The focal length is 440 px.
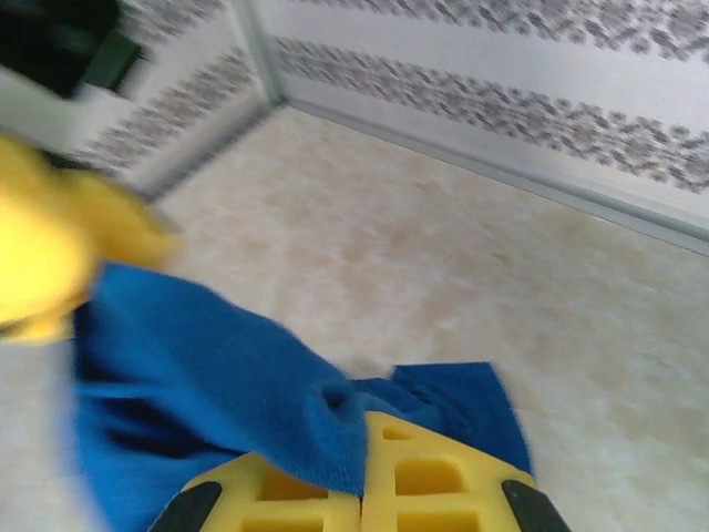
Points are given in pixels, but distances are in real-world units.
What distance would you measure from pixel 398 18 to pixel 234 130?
39.2cm

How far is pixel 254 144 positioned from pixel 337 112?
15.8cm

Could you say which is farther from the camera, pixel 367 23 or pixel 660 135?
pixel 367 23

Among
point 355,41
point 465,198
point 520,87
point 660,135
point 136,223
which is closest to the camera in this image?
point 136,223

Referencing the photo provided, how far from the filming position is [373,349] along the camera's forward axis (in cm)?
46.5

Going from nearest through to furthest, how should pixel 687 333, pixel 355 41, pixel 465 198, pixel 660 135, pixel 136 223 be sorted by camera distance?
pixel 136 223, pixel 687 333, pixel 660 135, pixel 465 198, pixel 355 41

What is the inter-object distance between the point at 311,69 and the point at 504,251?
0.477 meters

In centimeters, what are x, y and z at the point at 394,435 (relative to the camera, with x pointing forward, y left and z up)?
(8.1, -0.7, -3.0)

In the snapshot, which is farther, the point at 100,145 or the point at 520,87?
the point at 100,145

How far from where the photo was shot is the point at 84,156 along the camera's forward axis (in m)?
0.663

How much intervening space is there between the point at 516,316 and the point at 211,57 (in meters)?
0.652

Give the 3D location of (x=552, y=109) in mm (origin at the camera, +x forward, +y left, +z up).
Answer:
(511, -233, 191)

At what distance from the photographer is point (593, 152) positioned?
0.512m

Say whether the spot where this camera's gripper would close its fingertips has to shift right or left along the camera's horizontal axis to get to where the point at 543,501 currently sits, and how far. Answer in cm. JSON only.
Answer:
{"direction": "right", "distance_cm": 2.5}

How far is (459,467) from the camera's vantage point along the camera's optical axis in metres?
0.068

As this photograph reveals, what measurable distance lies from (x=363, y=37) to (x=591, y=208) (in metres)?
0.394

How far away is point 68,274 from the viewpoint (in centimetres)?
9.3

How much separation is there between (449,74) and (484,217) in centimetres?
19.9

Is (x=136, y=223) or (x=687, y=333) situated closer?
(x=136, y=223)

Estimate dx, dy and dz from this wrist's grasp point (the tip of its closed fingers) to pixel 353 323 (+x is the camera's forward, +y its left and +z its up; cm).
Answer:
(39.7, 0.2, -2.3)

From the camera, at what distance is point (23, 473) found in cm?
45.3

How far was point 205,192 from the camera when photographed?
2.275 feet

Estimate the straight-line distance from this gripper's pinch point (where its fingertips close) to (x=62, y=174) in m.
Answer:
0.122

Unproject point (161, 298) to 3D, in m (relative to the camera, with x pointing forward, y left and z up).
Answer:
(0.091, 0.040, -0.006)

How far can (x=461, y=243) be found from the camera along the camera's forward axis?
0.529 meters

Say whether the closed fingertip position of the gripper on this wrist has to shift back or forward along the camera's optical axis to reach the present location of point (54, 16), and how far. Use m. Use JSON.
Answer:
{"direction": "forward", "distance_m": 0.048}

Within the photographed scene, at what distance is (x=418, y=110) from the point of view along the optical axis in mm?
655
